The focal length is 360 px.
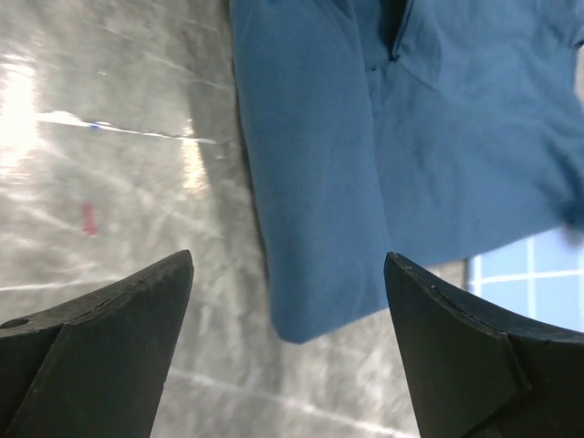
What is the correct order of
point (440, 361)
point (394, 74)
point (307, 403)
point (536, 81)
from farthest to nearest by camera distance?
point (536, 81) > point (394, 74) > point (307, 403) > point (440, 361)

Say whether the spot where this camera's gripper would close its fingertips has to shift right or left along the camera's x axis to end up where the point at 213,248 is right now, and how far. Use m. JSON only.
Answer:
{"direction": "left", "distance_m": 0.043}

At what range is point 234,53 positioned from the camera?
7.60 inches

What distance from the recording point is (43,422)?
0.069 meters

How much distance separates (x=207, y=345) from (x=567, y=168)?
0.348 m

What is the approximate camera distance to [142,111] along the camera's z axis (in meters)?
0.190

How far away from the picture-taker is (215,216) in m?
0.204

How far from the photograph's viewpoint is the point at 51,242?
0.557 feet

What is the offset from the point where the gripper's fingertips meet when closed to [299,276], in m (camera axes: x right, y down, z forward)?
(0.005, 0.012, 0.037)

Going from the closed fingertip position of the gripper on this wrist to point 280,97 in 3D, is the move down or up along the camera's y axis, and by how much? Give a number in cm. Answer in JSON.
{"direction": "up", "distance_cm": 8.0}

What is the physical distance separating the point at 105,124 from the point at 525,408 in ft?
0.655

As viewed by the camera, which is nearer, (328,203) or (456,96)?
(328,203)

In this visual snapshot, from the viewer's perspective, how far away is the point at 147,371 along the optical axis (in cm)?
10.8

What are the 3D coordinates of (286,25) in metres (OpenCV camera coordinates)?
(-0.006, -0.100, 0.185)

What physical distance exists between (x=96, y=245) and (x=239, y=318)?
0.086 meters

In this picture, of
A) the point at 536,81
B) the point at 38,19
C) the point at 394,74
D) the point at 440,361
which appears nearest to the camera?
the point at 440,361

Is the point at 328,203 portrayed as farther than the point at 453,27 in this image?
No

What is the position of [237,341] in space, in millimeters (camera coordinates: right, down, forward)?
(-36, 72, 207)

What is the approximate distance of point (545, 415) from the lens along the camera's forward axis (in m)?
0.057

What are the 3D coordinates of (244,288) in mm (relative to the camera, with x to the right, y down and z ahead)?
(-32, 42, 210)

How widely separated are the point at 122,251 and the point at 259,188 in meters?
0.077

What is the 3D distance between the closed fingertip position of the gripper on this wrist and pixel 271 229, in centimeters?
4.4

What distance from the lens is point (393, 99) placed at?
25.6cm

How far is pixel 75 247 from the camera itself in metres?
0.174

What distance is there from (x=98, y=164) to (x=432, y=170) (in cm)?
22.2

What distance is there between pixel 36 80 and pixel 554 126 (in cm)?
39.8

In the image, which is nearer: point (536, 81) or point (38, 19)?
point (38, 19)
